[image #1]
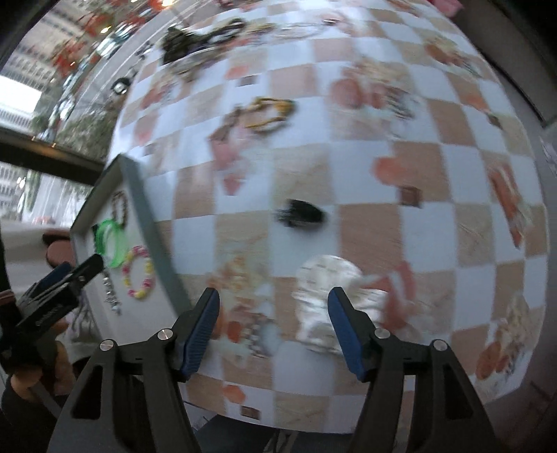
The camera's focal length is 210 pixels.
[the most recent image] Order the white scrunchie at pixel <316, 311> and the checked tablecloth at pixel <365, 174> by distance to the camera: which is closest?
the white scrunchie
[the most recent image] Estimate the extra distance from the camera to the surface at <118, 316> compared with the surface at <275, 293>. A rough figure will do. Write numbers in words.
six centimetres
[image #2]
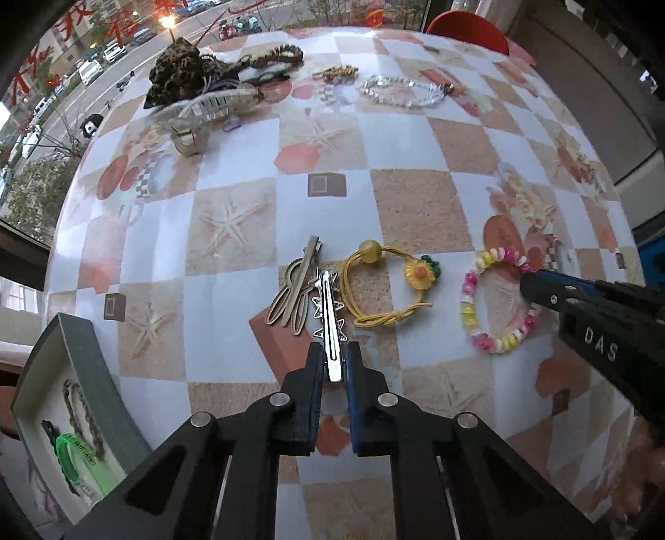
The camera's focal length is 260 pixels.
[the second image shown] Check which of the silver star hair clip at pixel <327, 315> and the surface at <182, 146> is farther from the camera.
the surface at <182, 146>
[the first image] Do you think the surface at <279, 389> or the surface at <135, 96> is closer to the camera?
the surface at <279, 389>
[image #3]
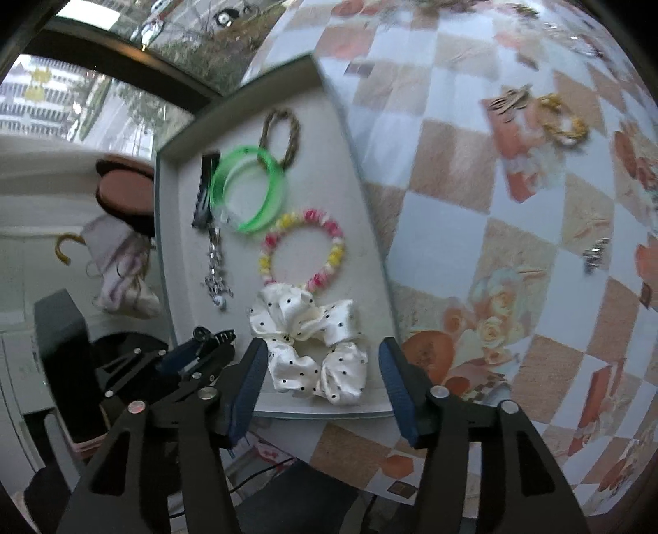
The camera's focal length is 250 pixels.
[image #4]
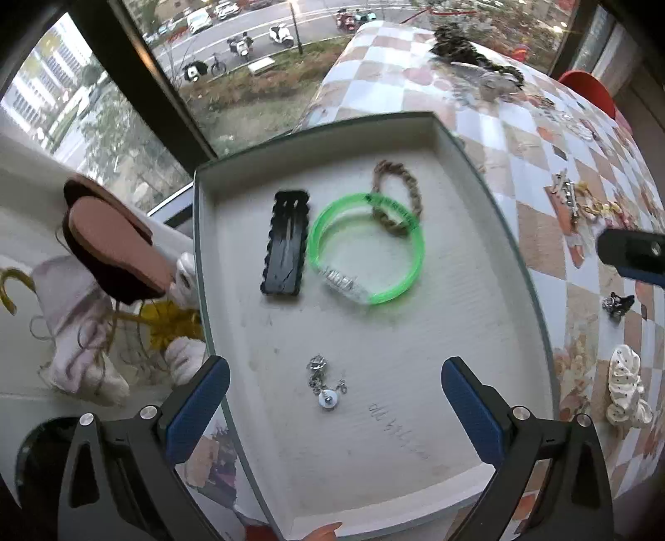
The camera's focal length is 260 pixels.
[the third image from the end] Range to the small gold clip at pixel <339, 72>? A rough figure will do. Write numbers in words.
twenty centimetres
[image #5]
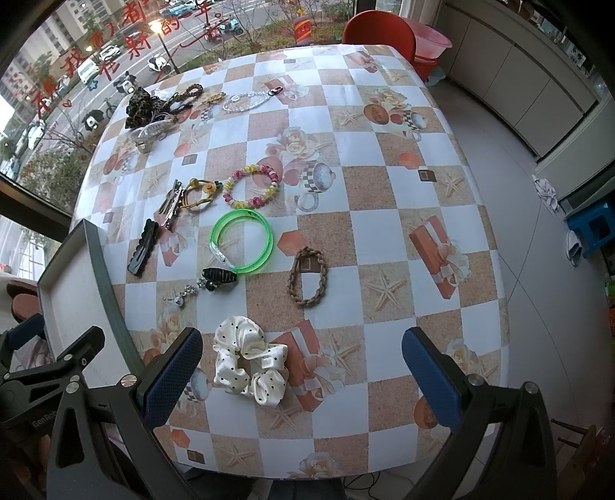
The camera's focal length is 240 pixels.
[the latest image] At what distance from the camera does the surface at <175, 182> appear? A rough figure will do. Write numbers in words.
thirty centimetres
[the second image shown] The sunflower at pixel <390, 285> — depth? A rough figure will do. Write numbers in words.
fifteen centimetres
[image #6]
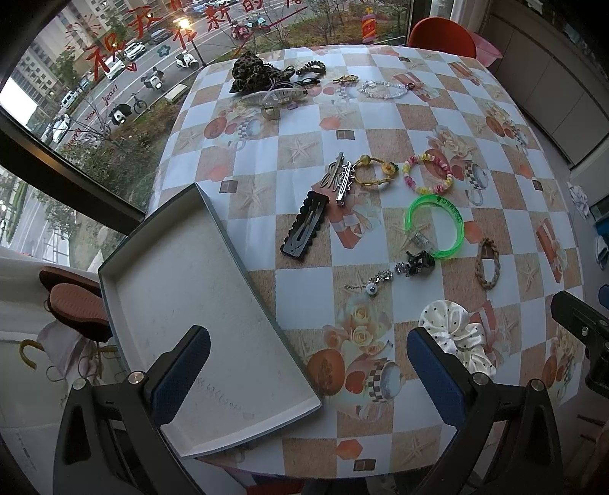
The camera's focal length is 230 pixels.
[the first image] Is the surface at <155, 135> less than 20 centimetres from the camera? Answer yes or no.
no
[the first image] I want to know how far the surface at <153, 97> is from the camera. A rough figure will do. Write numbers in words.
twenty-nine centimetres
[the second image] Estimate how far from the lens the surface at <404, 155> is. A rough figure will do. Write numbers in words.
seventeen centimetres
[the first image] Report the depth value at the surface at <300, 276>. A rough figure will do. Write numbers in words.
nineteen centimetres
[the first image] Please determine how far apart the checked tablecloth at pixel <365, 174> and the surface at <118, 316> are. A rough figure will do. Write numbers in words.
forty centimetres
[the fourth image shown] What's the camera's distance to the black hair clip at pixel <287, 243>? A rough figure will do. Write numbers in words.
eighteen centimetres
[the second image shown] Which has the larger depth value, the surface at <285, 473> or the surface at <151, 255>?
the surface at <151, 255>
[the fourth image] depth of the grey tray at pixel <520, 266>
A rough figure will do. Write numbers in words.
fourteen centimetres
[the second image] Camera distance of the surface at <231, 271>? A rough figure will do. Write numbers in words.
fifteen centimetres
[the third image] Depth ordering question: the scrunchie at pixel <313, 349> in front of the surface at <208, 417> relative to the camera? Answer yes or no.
no
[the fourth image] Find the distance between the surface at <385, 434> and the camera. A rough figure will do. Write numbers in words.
fifteen centimetres
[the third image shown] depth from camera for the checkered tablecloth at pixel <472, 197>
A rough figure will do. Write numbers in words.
fifteen centimetres
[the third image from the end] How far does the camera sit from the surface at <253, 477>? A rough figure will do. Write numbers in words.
twelve centimetres
